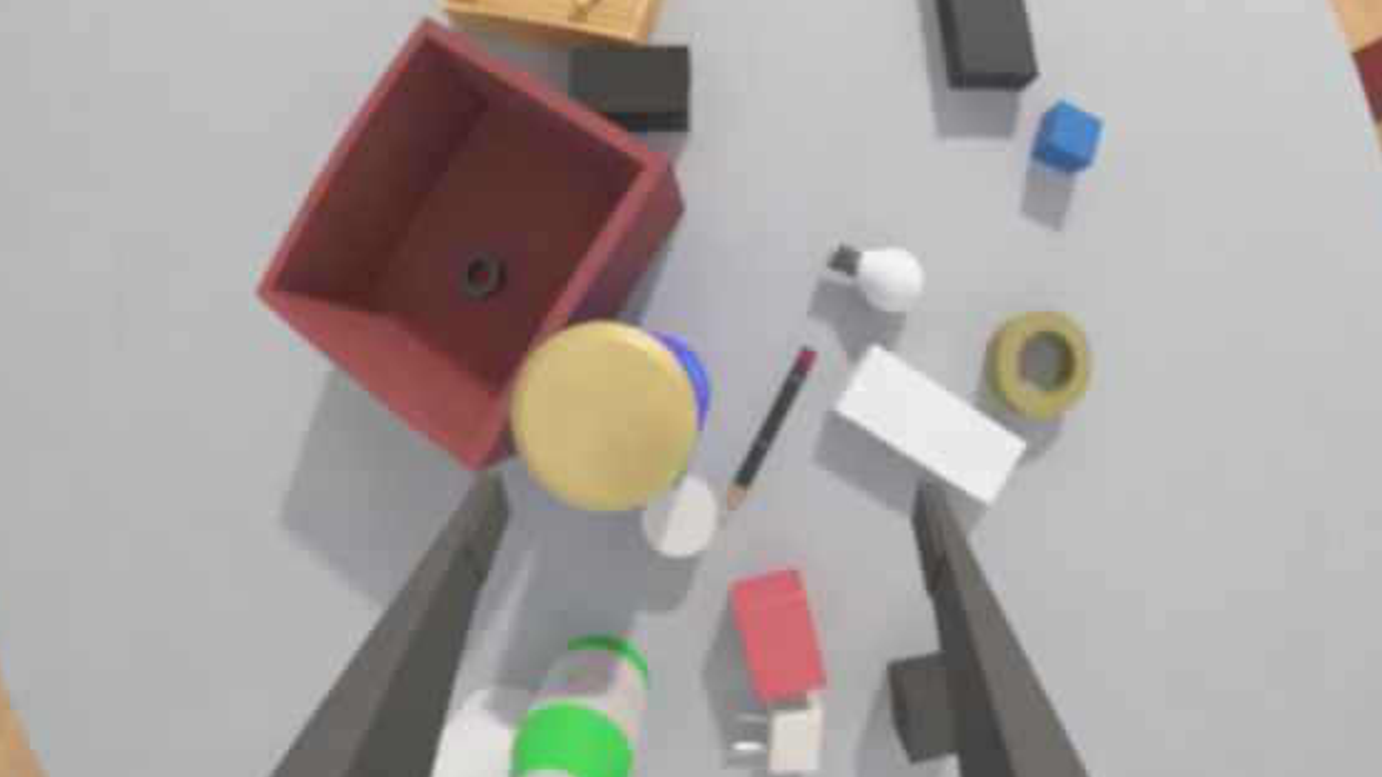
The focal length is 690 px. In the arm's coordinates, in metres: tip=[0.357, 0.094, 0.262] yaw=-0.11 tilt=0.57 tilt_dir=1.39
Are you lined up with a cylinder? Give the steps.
Cylinder: at (681, 516)
Going straight down, the gripper lands at: (720, 411)
Gap right in the image ≈ -0.017 m
Gap up in the image ≈ -0.044 m
Image right, in the arm's axes = (cos(yaw), sin(yaw)) = (cos(-0.11), sin(-0.11)) = (0.994, -0.110)
Image up, in the arm's axes = (-sin(yaw), cos(yaw)) = (0.110, 0.994)
Move = gap right · image right + gap up · image up = -0.017 · (0.994, -0.110) + (-0.044) · (0.110, 0.994) = (-0.022, -0.042) m
Goal = tip + move = (0.357, 0.094) + (-0.022, -0.042) = (0.335, 0.052) m
Distance to move = √((-0.022)² + (-0.042)²) = 0.047 m
Lined up (within 0.02 m)? 0.047 ≥ 0.02, so no
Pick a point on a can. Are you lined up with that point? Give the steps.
Can: at (608, 414)
Going straight down, the gripper lands at: (720, 411)
Gap right in the image ≈ -0.028 m
Gap up in the image ≈ 0.010 m
Image right, in the arm's axes = (cos(yaw), sin(yaw)) = (cos(-0.11), sin(-0.11)) = (0.994, -0.110)
Image up, in the arm's axes = (-sin(yaw), cos(yaw)) = (0.110, 0.994)
Move = gap right · image right + gap up · image up = -0.028 · (0.994, -0.110) + 0.010 · (0.110, 0.994) = (-0.027, 0.013) m
Goal = tip + move = (0.357, 0.094) + (-0.027, 0.013) = (0.330, 0.107) m
Distance to move = √((-0.027)² + 0.013²) = 0.030 m
Lined up (within 0.02 m)? 0.030 ≥ 0.02, so no
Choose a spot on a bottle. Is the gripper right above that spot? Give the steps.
Bottle: at (578, 743)
Going straight down, the gripper lands at: (720, 411)
Gap right in the image ≈ -0.052 m
Gap up in the image ≈ -0.118 m
Image right, in the arm's axes = (cos(yaw), sin(yaw)) = (cos(-0.11), sin(-0.11)) = (0.994, -0.110)
Image up, in the arm's axes = (-sin(yaw), cos(yaw)) = (0.110, 0.994)
Move = gap right · image right + gap up · image up = -0.052 · (0.994, -0.110) + (-0.118) · (0.110, 0.994) = (-0.065, -0.112) m
Goal = tip + move = (0.357, 0.094) + (-0.065, -0.112) = (0.292, -0.018) m
Distance to move = √((-0.065)² + (-0.112)²) = 0.129 m
Lined up (within 0.02 m)? 0.129 ≥ 0.02, so no
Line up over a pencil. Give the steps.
Pencil: at (773, 424)
Going straight down, the gripper lands at: (720, 411)
Gap right in the image ≈ 0.024 m
Gap up in the image ≈ -0.005 m
Image right, in the arm's axes = (cos(yaw), sin(yaw)) = (cos(-0.11), sin(-0.11)) = (0.994, -0.110)
Image up, in the arm's axes = (-sin(yaw), cos(yaw)) = (0.110, 0.994)
Move = gap right · image right + gap up · image up = 0.024 · (0.994, -0.110) + (-0.005) · (0.110, 0.994) = (0.023, -0.008) m
Goal = tip + move = (0.357, 0.094) + (0.023, -0.008) = (0.380, 0.086) m
Distance to move = √(0.023² + (-0.008)²) = 0.024 m
Already lined up (within 0.02 m)? 0.024 ≥ 0.02, so no
